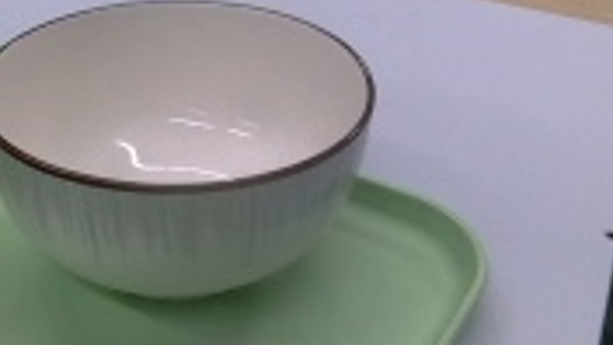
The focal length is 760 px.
Work out whether the point at <513, 106> or the point at <531, 210> is the more distant one.
=> point at <513, 106>
For my depth test, please say which of the white bowl located at <172, 130> and the point at <444, 33> is the farther object.
=> point at <444, 33>
depth from camera for the point at <262, 263>
Report lengths in cm. Leave out the unit.
=> 20.5
Could you check if the point at <395, 148> is closer to the camera than 20 centimetres? Answer yes or no.
=> No.
